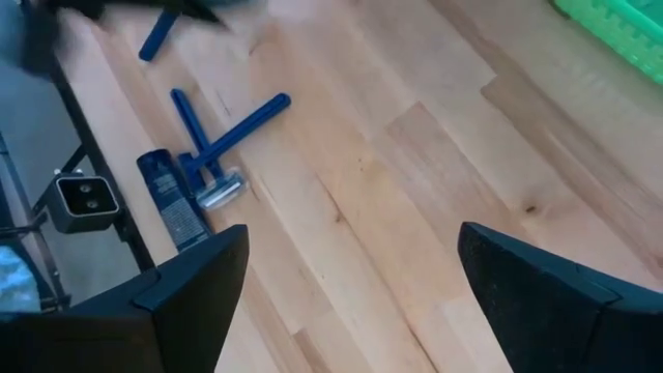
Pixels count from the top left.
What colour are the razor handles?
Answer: Dark blue
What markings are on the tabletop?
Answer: It has wood grain with a few dark knots and visible seams between the planks.
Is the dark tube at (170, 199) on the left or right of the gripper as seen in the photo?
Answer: left
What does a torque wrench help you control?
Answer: It helps you control how much twisting force is applied to a nut or bolt.
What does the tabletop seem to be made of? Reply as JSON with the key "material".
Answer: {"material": "wood"}
